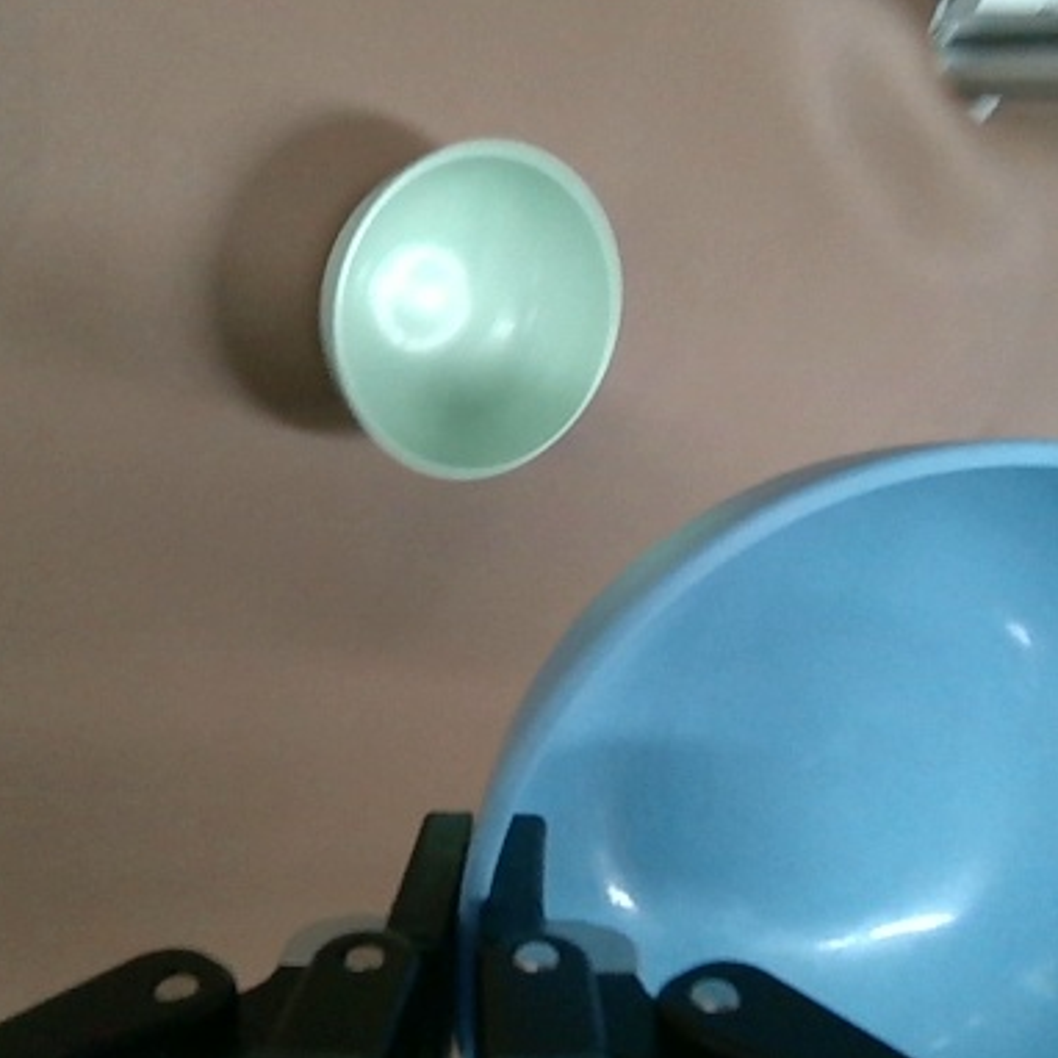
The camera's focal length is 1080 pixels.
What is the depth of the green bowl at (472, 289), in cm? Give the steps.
Actual span ≈ 13.2 cm
Edge pixels: (390, 180), (561, 436)
Span in the image = √((561 - 390)² + (436 - 180)²) = 308 px
Depth = focal length × actual span / span in the image = 1080 × 13.2 / 308 = 46.3 cm
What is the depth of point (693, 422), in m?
0.60
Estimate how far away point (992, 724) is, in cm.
18.0
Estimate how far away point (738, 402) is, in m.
0.61
